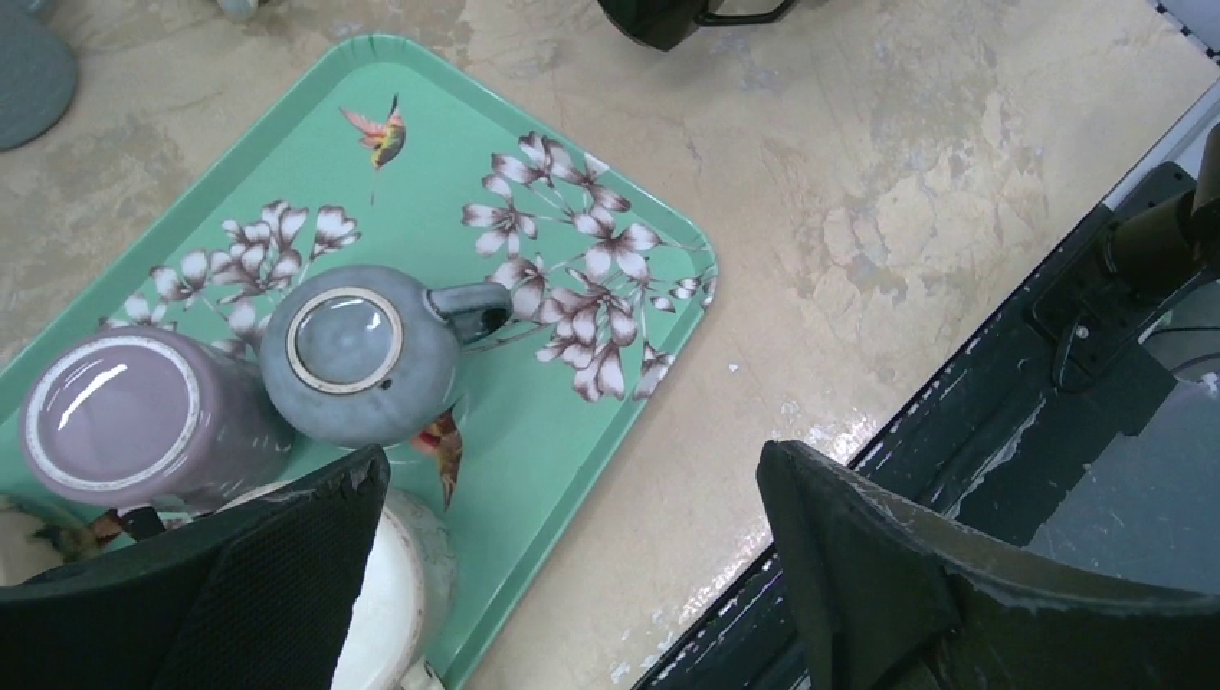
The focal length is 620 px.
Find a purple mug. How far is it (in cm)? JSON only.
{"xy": [154, 430], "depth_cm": 27.2}
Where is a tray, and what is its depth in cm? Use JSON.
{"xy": [494, 193], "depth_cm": 41.7}
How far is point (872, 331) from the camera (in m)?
0.432
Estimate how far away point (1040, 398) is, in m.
0.428
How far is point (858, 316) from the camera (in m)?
0.434
